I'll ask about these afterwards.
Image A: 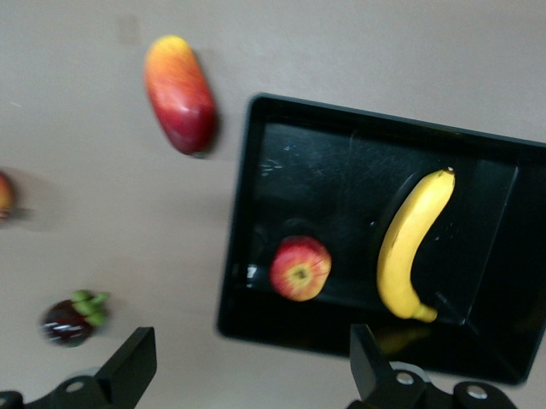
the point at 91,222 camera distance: 42 cm
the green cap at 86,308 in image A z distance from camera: 41 cm
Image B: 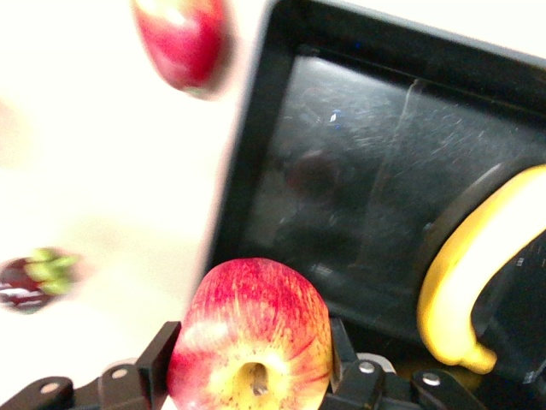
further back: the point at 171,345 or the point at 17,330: The point at 17,330
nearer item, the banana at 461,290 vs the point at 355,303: The banana at 461,290
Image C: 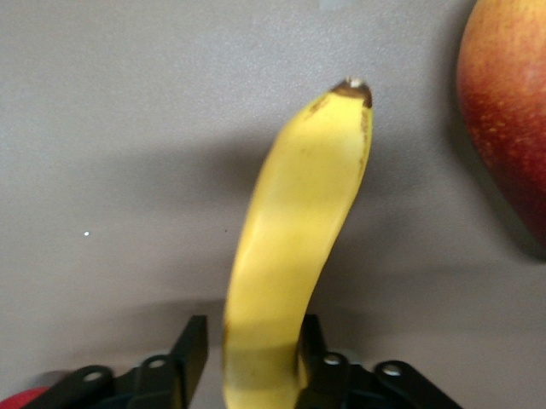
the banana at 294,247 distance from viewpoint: 12 cm
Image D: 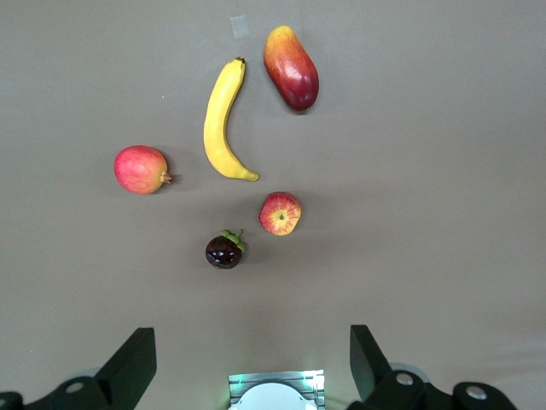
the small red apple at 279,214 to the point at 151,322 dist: 35 cm
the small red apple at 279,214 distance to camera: 52 cm
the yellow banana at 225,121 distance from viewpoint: 52 cm
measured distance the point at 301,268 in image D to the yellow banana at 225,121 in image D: 30 cm
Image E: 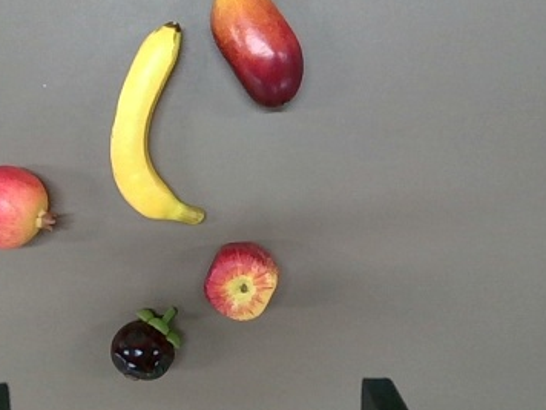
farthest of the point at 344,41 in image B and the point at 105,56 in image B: The point at 105,56 in image B
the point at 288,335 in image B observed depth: 13 cm
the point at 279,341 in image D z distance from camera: 66 cm
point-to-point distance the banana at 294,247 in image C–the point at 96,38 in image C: 12 cm
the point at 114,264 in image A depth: 43 cm
